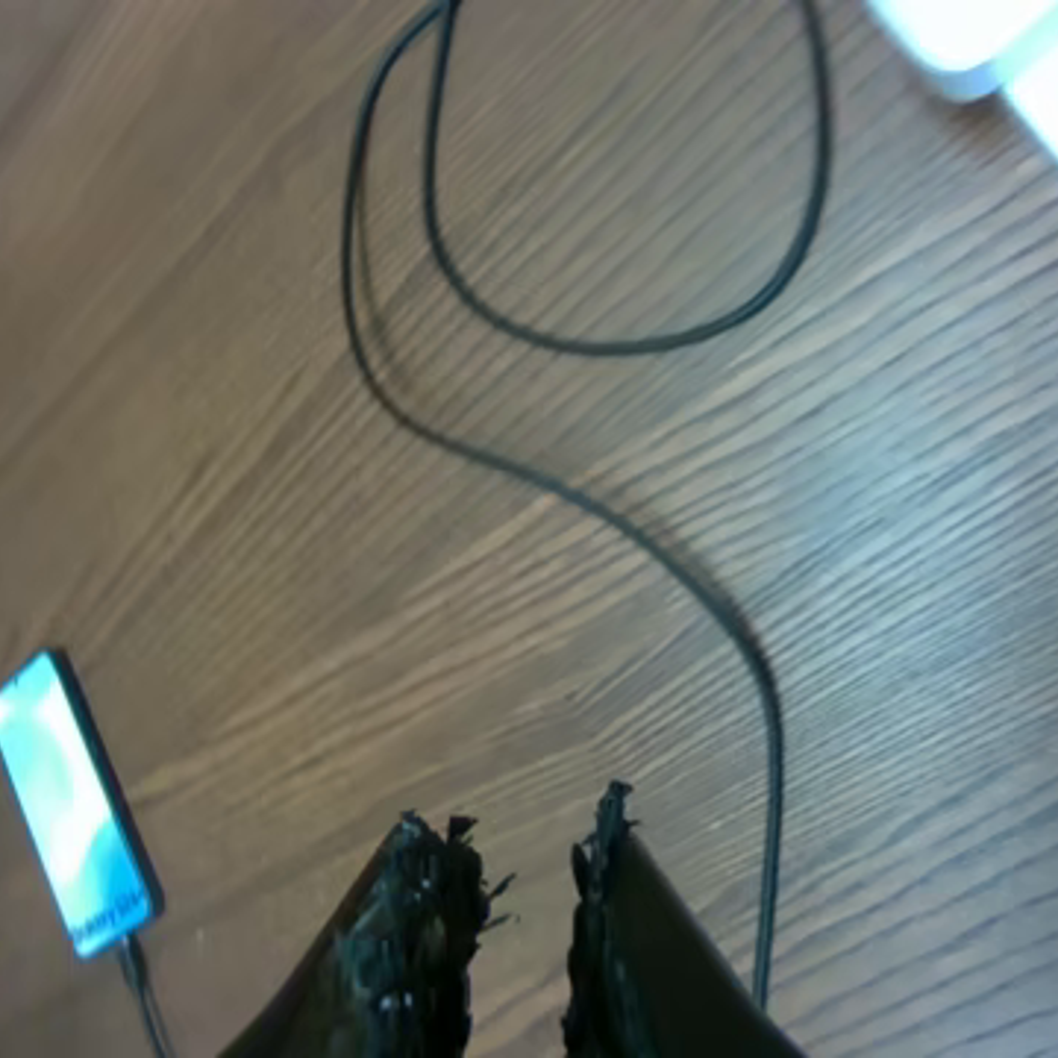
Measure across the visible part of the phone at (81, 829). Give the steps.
Physical size ≈ 15.7 cm
Opposite edges: (18, 671), (124, 935)
Apparent size = √((124 − 18)² + (935 − 671)²) = 284 px
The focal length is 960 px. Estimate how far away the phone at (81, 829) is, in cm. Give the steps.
Distance from the camera = focal length × physical size ÷ apparent size = 960 × 15.7 ÷ 284 = 53.1 cm
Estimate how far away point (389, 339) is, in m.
0.421
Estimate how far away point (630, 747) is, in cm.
37.0
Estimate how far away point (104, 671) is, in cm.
51.5
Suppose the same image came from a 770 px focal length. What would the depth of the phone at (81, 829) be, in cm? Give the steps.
Distance from the camera = focal length × physical size ÷ apparent size = 770 × 15.7 ÷ 284 = 42.6 cm
